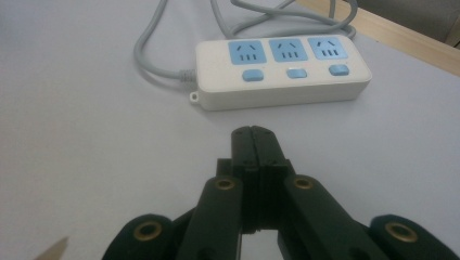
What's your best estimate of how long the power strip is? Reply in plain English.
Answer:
Roughly 16.3 cm.
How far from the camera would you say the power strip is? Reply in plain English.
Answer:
It's 22.0 cm away.
